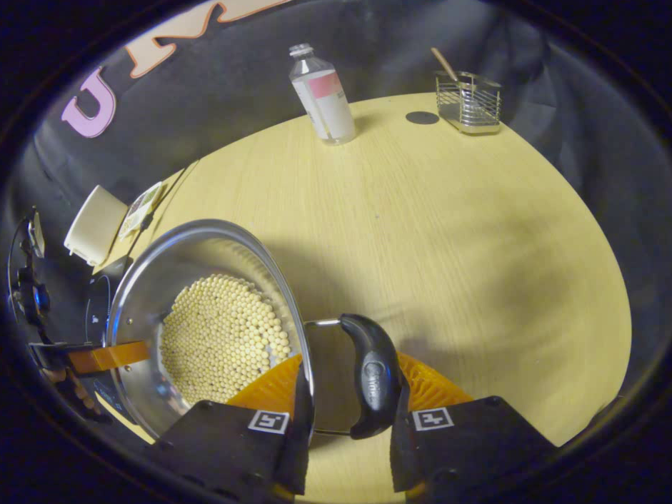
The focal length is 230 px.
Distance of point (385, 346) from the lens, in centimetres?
Approximately 10.4 centimetres.
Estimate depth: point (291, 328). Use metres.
0.175 metres, roughly.
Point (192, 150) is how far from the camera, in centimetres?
Around 43.4 centimetres.
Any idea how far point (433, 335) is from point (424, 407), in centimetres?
I get 9.6 centimetres.
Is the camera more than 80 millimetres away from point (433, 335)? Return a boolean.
True
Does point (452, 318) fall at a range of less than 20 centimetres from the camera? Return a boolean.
True
